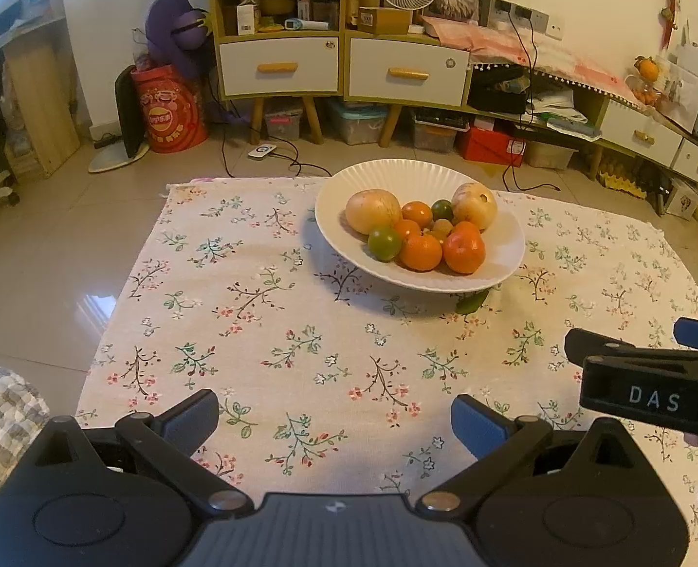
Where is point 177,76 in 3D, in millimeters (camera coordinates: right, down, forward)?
(-560, -709, 975)

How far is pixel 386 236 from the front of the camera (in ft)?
1.008

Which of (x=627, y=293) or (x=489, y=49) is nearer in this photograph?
(x=627, y=293)

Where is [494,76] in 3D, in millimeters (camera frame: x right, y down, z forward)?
(453, -649, 929)

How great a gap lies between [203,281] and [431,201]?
10.24 inches

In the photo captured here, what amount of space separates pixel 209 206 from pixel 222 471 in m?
0.303

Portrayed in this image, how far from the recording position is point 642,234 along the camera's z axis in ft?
1.443

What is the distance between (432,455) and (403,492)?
0.036 metres

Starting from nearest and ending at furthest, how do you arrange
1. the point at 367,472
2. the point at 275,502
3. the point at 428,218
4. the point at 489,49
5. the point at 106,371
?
the point at 275,502, the point at 367,472, the point at 106,371, the point at 428,218, the point at 489,49

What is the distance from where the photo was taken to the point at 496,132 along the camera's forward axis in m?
1.088

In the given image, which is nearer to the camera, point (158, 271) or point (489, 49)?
point (158, 271)

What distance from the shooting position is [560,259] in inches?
14.69

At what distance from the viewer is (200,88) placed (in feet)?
3.590

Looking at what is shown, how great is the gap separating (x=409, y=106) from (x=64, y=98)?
1.524 m

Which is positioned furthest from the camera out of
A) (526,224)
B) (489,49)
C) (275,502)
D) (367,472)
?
(489,49)

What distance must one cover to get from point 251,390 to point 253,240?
0.159 m

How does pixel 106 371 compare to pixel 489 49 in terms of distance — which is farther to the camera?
pixel 489 49

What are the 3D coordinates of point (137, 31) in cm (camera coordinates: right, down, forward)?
(-70.5, -89.3, 86.1)

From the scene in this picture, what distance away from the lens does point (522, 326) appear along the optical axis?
30.4 cm

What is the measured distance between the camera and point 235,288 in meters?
0.317

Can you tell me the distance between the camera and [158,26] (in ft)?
2.594

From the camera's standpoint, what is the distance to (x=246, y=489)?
0.669 ft

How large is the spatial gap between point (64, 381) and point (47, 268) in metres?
0.423
